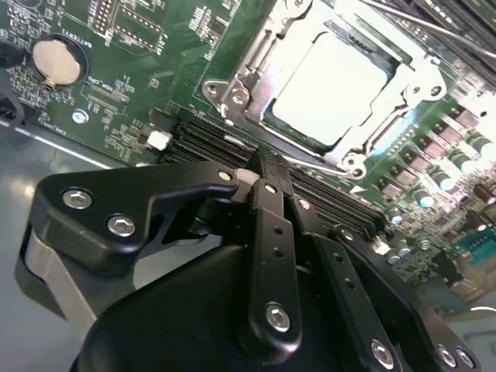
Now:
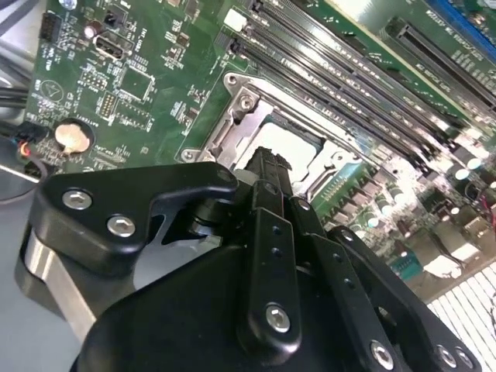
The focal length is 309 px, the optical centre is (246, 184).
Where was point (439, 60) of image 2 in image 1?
out of view
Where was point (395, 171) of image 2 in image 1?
[483, 113]
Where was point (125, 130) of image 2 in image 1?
[128, 53]
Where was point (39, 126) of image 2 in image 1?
[13, 48]
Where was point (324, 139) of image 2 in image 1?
[397, 63]
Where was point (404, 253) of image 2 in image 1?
[482, 227]
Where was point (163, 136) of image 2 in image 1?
[179, 61]
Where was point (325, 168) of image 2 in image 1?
[394, 108]
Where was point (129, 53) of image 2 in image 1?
out of view
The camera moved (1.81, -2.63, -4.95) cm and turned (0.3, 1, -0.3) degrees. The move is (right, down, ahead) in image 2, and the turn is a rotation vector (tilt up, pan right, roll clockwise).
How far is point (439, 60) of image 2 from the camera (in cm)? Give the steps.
In image 1: out of view, so can't triangulate
Depth ~ 15.9 cm
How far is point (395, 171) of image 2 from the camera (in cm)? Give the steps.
In image 1: (483, 113)
Lens distortion: small
With the camera's turn undone = (483, 113) rotated by (-0.3, -1, 0.3) degrees = (475, 117)
Disparity in x = 475 - 395 = 80 px
Pixels from centre = 475 - 246 = 229 px
Depth = (focal length * move right - pixels from centre * move ahead) / disparity = (309 * 1.81 - 229 * (-4.95)) / 80 = (559.29 - (-1133.55)) / 80 = 1692.84 / 80 = 21.2 cm
